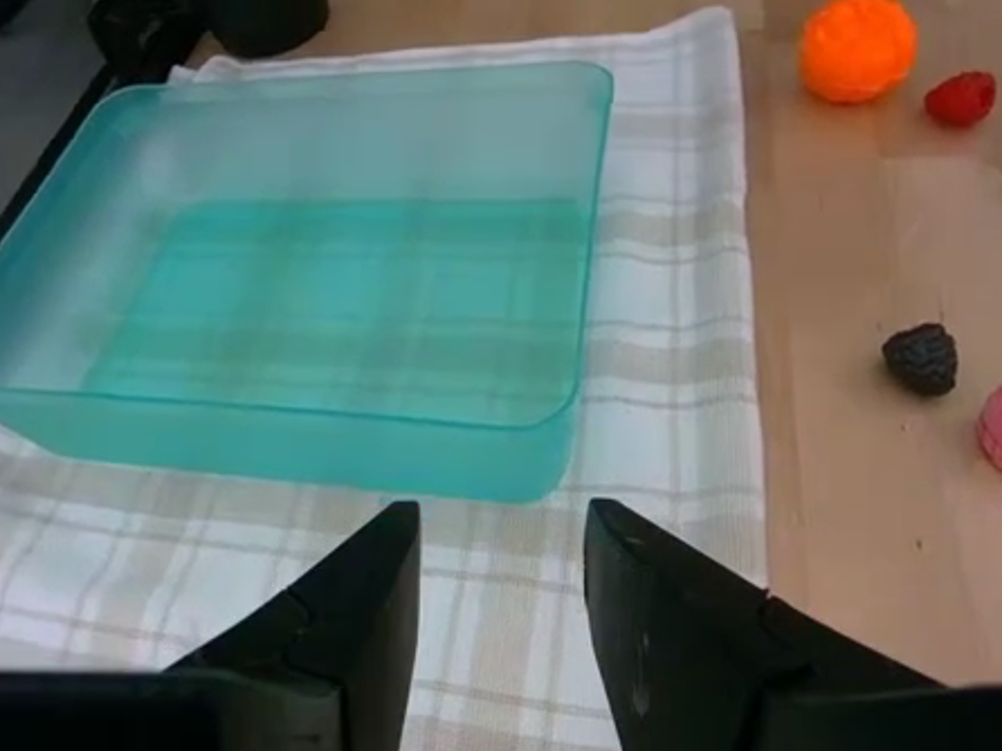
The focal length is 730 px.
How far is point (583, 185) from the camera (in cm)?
35.5
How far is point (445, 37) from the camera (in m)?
0.468
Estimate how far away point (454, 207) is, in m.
0.369
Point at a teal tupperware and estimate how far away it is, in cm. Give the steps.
Position in the image: (277, 297)
Endpoints: (14, 226), (588, 289)
Apparent size = sqrt((588 - 14)**2 + (289 - 226)**2) = 577 px
Real size ~ 25.6 cm
Depth = focal length * real size / apparent size = 730 * 25.6 / 577 = 32.4 cm
